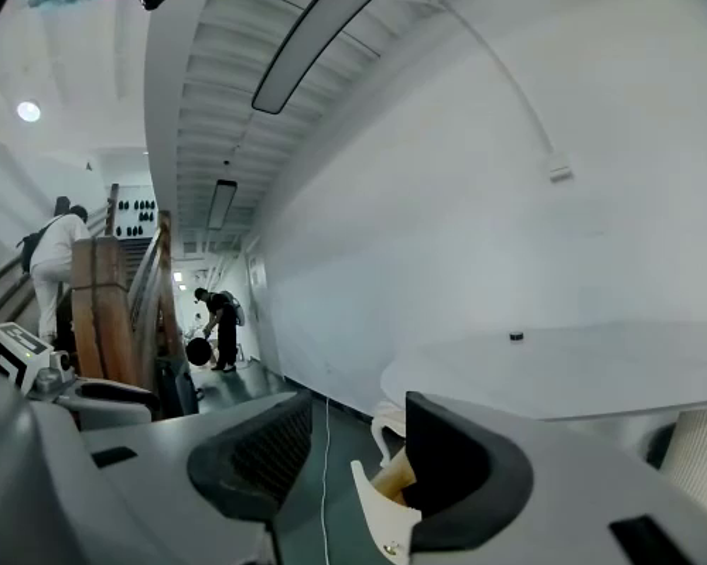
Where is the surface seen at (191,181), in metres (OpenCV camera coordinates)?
(-1.837, -1.157, 1.972)

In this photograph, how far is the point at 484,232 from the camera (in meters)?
0.802

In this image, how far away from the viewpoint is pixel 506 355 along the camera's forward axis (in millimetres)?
544

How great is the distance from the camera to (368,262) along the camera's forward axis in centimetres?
133.8

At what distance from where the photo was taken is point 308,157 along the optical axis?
1.789 m

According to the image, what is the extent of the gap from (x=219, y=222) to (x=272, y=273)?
1.027m

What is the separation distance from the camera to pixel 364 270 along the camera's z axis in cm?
137.5

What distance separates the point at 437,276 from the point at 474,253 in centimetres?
20.7

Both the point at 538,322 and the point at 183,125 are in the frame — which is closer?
the point at 538,322

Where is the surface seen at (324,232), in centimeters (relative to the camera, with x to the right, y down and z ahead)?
(-23.1, -40.1, 167.4)

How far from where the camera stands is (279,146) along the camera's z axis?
189.6cm

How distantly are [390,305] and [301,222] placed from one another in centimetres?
121.9

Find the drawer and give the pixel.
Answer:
[388,512]

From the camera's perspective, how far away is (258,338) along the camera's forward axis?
346.2cm

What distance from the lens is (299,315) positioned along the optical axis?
2142 millimetres

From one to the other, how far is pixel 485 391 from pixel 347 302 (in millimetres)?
1188

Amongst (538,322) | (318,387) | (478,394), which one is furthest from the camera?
(318,387)

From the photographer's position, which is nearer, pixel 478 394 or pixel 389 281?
pixel 478 394
